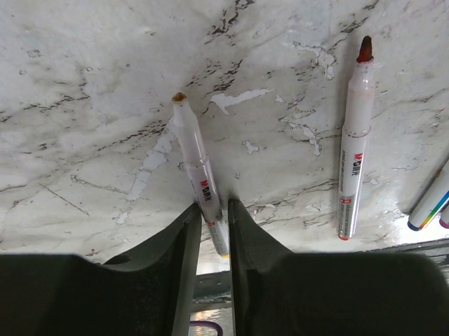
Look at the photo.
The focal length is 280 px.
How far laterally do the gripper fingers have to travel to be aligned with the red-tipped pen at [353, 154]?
Roughly 2.2in to the right.
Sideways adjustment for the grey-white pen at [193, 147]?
0.2in to the left to line up with the grey-white pen at [193, 147].
